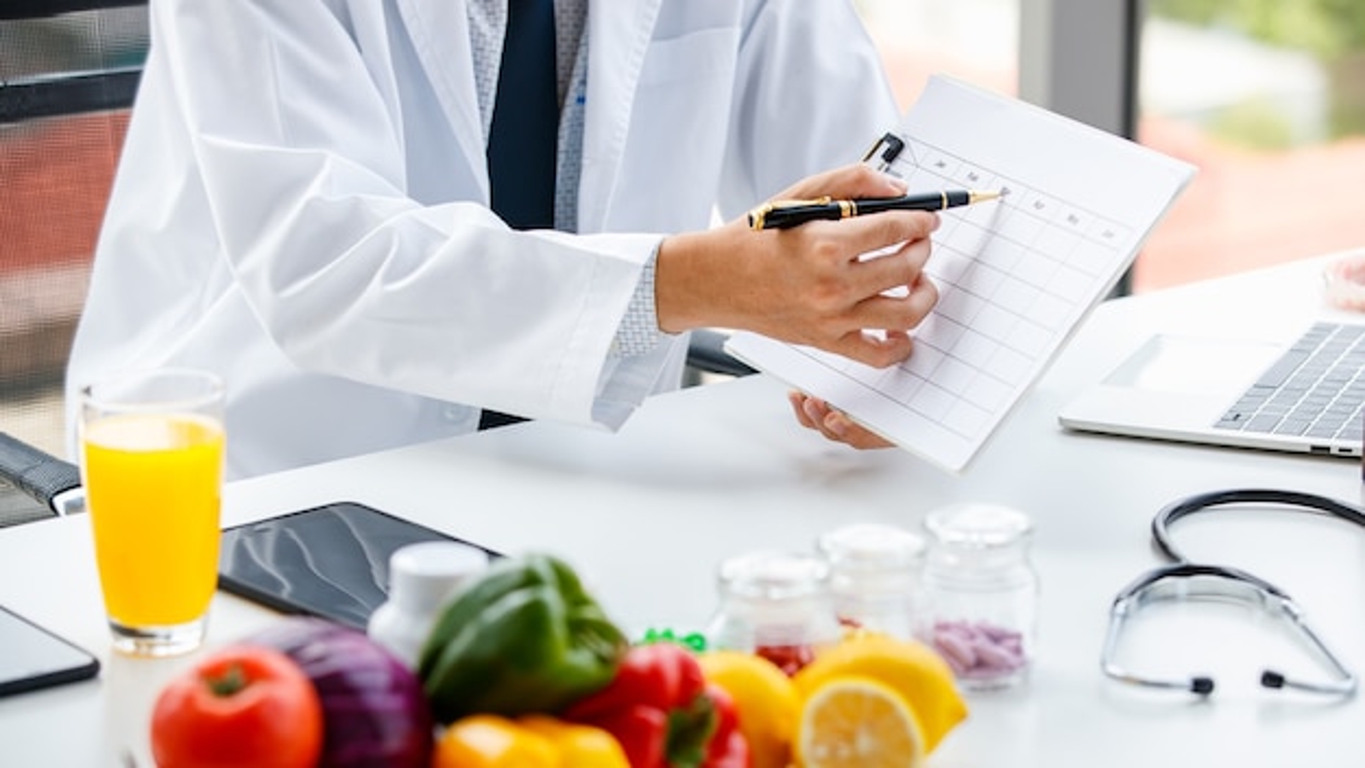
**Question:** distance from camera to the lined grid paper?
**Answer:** 1.82m

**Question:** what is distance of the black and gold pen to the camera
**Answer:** 1.81m

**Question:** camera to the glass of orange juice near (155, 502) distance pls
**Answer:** 1.54m

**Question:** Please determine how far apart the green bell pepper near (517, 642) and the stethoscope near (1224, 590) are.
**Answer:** 0.50m

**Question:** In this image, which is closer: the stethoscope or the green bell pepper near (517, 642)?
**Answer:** the green bell pepper

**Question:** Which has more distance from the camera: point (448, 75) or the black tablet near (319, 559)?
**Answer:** point (448, 75)

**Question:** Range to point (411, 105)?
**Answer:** 2.13m

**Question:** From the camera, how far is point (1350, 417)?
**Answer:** 1.91m

